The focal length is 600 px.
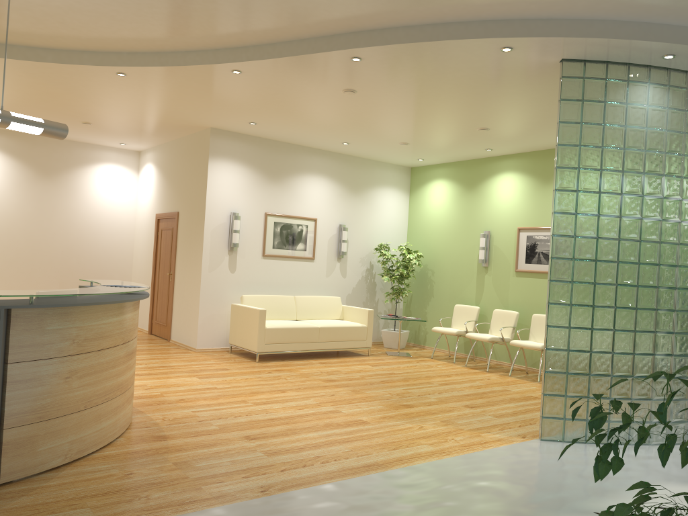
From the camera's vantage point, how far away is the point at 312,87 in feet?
21.4

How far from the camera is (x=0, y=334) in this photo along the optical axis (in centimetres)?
341

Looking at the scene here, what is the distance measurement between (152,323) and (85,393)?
6540 mm

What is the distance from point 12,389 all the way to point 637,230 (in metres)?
4.98

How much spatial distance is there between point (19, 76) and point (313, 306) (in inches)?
202

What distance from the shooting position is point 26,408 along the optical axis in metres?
3.62

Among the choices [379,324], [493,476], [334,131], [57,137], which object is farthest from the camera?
[379,324]

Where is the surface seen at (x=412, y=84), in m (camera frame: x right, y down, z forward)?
(0.71, -1.81, 6.21)

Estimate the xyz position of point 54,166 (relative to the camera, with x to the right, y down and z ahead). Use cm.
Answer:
(-512, -161, 1053)

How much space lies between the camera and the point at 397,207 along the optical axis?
11157 millimetres

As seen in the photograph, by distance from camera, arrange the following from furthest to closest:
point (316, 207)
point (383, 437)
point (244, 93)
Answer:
point (316, 207) > point (244, 93) > point (383, 437)

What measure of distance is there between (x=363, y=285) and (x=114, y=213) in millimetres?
4862

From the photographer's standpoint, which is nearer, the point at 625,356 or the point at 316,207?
the point at 625,356

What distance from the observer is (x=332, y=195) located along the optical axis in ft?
33.6

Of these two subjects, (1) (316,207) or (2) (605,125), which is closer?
(2) (605,125)

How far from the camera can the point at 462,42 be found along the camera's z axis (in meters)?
5.00

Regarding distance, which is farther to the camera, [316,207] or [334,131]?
[316,207]

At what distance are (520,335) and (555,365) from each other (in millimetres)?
4063

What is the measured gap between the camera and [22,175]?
1023cm

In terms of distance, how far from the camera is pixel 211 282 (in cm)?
895

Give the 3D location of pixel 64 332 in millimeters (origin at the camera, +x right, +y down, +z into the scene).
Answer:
(-1800, 478, 3833)

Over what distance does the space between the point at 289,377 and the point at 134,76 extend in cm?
391

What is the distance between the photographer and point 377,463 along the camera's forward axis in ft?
14.3
